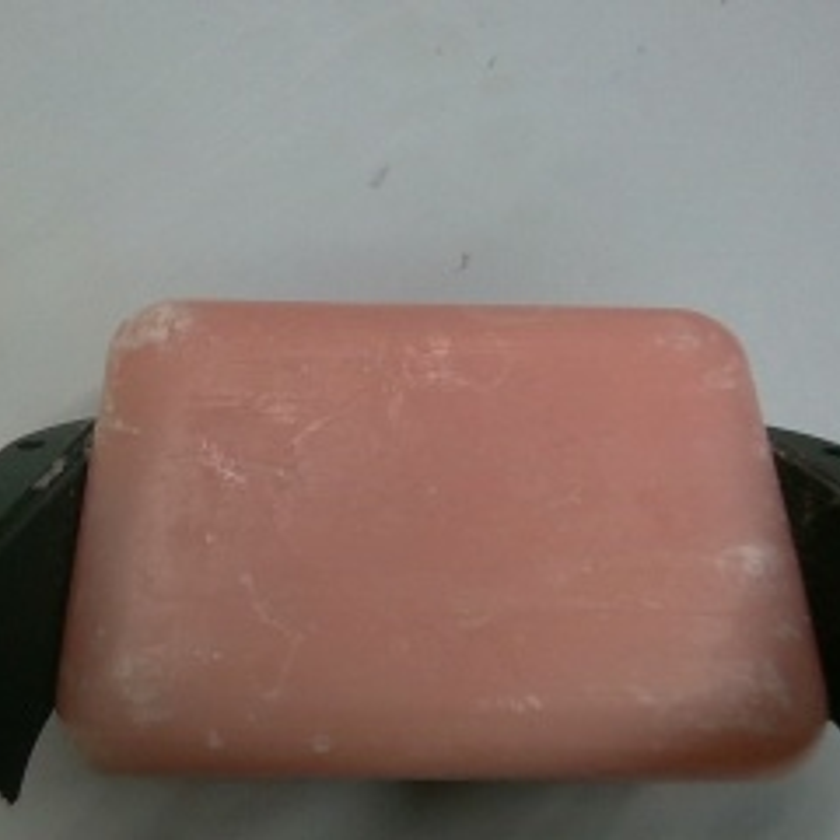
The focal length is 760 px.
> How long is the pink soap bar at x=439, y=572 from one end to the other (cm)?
Estimated 7.1 cm.
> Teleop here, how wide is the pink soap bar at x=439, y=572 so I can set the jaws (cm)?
Best guess: 4.7 cm.
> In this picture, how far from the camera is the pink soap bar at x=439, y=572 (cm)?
The camera is 7.2 cm from the pink soap bar at x=439, y=572.
